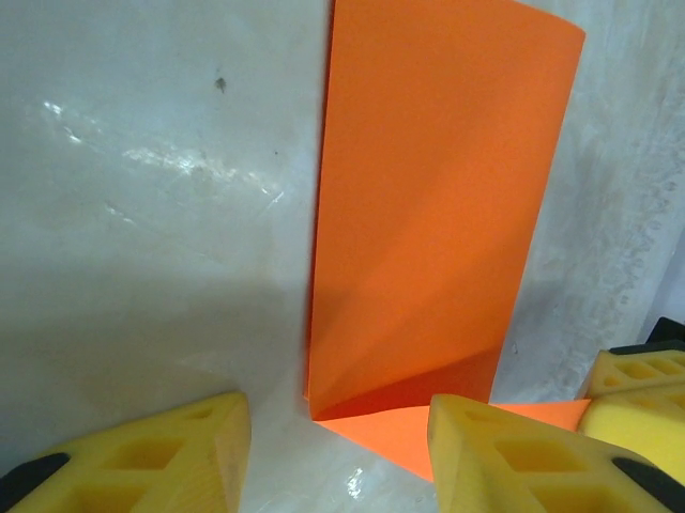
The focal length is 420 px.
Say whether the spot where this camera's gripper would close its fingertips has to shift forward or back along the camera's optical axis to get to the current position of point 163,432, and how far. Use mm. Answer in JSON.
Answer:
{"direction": "back", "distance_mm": 22}

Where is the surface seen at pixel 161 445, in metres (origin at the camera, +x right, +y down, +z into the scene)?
(-0.030, 0.032, 0.072)

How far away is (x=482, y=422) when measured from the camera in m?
0.08

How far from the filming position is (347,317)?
4.21 inches

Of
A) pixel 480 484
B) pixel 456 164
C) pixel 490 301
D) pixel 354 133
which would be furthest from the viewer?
pixel 490 301

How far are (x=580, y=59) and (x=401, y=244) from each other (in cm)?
11.6

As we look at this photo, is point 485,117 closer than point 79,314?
No

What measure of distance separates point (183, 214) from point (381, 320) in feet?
0.21

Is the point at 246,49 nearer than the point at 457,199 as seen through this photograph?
Yes

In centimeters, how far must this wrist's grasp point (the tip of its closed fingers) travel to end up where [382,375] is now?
3.5

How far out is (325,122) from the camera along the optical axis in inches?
3.31

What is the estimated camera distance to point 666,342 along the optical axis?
16.7 centimetres

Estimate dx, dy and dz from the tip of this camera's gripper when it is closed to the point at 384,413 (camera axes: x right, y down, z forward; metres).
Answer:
(0.014, 0.013, 0.036)

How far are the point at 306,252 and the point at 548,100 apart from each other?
0.368ft

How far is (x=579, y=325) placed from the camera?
0.986ft

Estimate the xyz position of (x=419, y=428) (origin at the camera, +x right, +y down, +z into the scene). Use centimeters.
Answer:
(2.8, 5.6, 14.0)

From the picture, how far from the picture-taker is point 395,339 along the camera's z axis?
0.12 metres

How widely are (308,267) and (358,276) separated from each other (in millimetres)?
16

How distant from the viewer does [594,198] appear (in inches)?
9.02

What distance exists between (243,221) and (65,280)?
3.0cm

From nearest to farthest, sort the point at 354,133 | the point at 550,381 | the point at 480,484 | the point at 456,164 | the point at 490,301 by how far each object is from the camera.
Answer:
the point at 480,484 → the point at 354,133 → the point at 456,164 → the point at 490,301 → the point at 550,381

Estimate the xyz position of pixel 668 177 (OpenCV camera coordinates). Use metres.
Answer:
(0.289, -0.072, 0.362)

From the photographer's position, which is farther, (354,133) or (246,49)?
(354,133)

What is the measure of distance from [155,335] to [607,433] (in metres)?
0.14

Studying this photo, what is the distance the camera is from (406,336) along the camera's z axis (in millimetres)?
128

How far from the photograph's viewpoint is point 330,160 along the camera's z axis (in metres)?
0.09

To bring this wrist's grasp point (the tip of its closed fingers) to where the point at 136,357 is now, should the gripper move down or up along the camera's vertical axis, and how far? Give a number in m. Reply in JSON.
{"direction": "up", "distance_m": 0.017}
